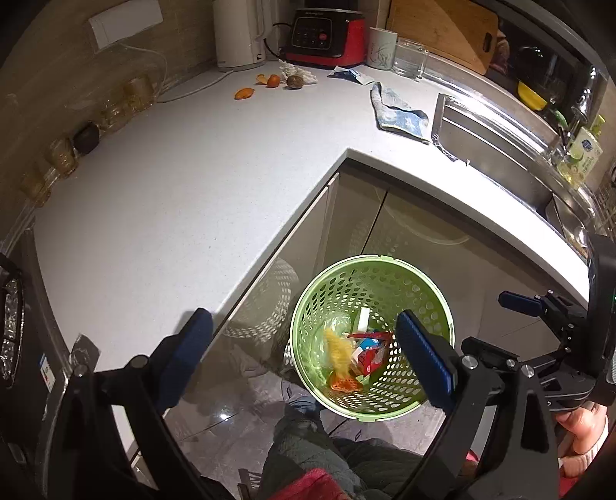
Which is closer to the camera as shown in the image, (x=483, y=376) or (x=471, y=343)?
(x=483, y=376)

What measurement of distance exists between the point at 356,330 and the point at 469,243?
1.010ft

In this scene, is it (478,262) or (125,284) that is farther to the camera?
(478,262)

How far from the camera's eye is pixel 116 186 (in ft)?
0.878

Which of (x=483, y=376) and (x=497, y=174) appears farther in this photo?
(x=497, y=174)

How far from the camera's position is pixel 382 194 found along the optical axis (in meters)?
0.343

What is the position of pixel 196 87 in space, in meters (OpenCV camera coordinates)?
(-0.275, -0.420, 0.458)

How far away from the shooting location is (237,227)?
228mm

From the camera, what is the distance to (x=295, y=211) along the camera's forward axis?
9.44 inches

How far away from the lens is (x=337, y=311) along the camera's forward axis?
1.784 feet

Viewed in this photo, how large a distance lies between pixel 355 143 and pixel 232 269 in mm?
237

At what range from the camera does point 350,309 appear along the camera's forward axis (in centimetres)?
55.3

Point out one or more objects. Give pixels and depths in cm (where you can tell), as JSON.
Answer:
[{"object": "yellow net", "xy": [339, 352]}, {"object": "brown fruit", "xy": [295, 81], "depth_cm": 39.3}, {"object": "mug", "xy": [380, 48]}, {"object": "green perforated trash basket", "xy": [431, 292], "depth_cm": 36.3}, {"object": "glass", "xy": [410, 57]}, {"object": "torn packet", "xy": [352, 74], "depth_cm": 43.9}]

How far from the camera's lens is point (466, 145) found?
1.814ft

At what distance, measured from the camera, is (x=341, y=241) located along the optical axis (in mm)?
496

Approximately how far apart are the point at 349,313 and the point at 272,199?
0.403 meters

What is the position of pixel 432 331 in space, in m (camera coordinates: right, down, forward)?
(0.234, 0.147, 0.369)

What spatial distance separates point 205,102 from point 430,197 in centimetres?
46.2
